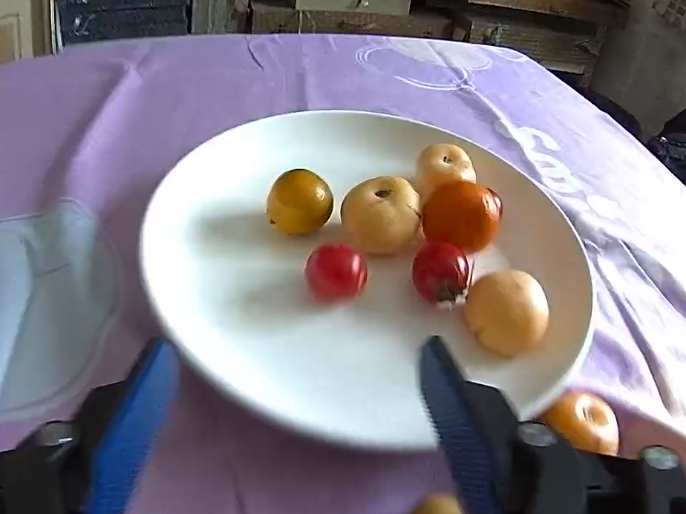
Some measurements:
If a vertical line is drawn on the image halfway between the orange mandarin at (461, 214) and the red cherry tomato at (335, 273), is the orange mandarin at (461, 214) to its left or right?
Right
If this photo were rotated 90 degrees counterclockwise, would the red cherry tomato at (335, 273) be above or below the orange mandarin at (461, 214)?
Below
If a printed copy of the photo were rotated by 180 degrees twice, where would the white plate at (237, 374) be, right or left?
Left
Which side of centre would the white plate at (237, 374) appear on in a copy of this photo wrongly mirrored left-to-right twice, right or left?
Left
